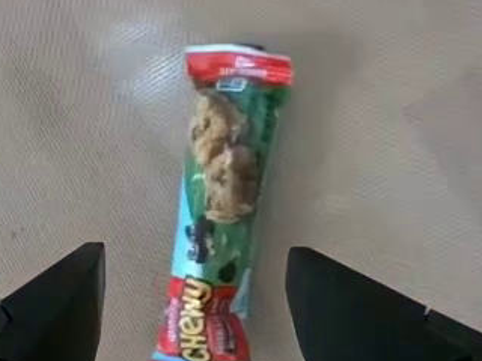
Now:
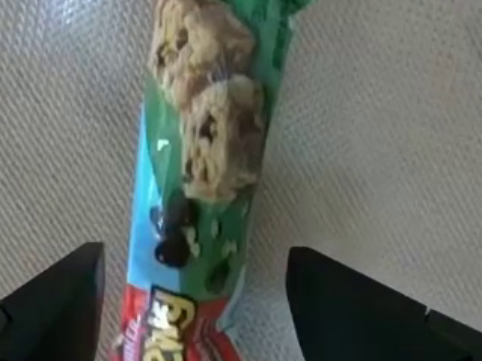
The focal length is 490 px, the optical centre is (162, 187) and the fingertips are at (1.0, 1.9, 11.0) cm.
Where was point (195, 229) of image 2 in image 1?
[212, 239]
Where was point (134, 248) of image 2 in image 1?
[176, 251]
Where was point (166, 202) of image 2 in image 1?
[195, 222]
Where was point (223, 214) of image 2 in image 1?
[230, 230]
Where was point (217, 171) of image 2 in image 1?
[226, 203]
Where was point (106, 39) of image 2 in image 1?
[171, 124]
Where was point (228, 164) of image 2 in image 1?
[232, 199]
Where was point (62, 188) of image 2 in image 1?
[138, 215]
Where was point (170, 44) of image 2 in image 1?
[200, 127]
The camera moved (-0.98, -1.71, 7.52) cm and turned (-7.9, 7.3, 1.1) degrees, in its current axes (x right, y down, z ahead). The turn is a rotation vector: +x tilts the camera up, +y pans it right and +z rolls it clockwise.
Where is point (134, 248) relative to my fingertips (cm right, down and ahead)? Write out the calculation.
Same point in image 1: (176, 251)
Lens distortion: small
Corrected for the turn = (176, 251) rotated by (7.9, -7.3, -1.1) degrees = (114, 183)
Shift in y = 183 - 248 = -65 px
Pixels from centre = 183 - 187 = -4 px
Depth = (focal length * move down - pixels from centre * move ahead) / shift = (490 * (-1.71) - (-4) * 7.52) / (-65) = (-837.9 - (-30.08)) / (-65) = -807.82 / (-65) = 12.4 cm
Right of the camera = (x - centre x) * depth / focal length = (134 - 162) * 12.4 / 490 = -0.7 cm
Down from the camera = (y - centre y) * depth / focal length = (248 - 187) * 12.4 / 490 = 1.5 cm
From the fingertips = (right, down, depth) - fingertips = (-0.7, 1.5, 12.4) - (1.0, 1.9, 11.0) = (-1.7, -0.4, 1.4) cm
Would the fingertips close on that exact spot? maybe
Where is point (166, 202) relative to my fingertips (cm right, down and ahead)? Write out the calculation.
Same point in image 1: (195, 222)
Lens distortion: small
Corrected for the turn = (195, 222) rotated by (7.9, -7.3, -1.1) degrees = (132, 154)
Shift in y = 154 - 202 = -48 px
Pixels from centre = 154 - 187 = -33 px
Depth = (focal length * move down - pixels from centre * move ahead) / shift = (490 * (-1.71) - (-33) * 7.52) / (-48) = (-837.9 - (-248.16)) / (-48) = -589.74 / (-48) = 12.3 cm
Right of the camera = (x - centre x) * depth / focal length = (166 - 162) * 12.3 / 490 = 0.1 cm
Down from the camera = (y - centre y) * depth / focal length = (202 - 187) * 12.3 / 490 = 0.4 cm
From the fingertips = (right, down, depth) - fingertips = (0.1, 0.4, 12.3) - (1.0, 1.9, 11.0) = (-0.9, -1.5, 1.3) cm
Would the fingertips close on that exact spot? no
